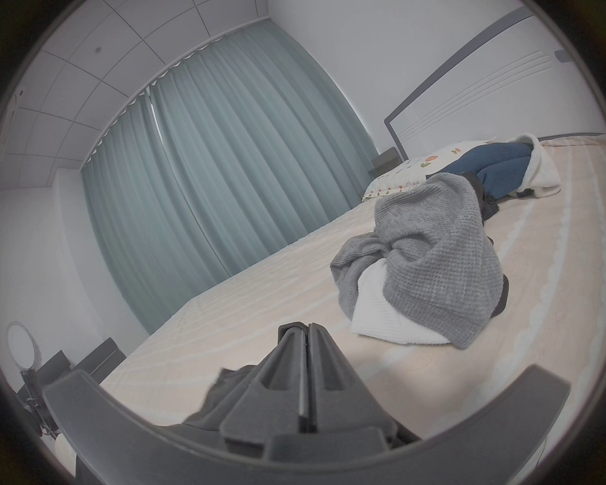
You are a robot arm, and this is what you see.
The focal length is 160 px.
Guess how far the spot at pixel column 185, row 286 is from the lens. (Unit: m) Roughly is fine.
1.38 meters
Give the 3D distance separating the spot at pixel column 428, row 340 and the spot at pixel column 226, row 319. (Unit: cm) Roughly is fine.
45 centimeters
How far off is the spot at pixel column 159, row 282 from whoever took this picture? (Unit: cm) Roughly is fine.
136 centimeters
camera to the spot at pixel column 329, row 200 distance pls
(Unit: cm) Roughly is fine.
133 centimeters
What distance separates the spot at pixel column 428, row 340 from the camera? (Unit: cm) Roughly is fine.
10 centimeters
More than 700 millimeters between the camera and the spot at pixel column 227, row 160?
yes
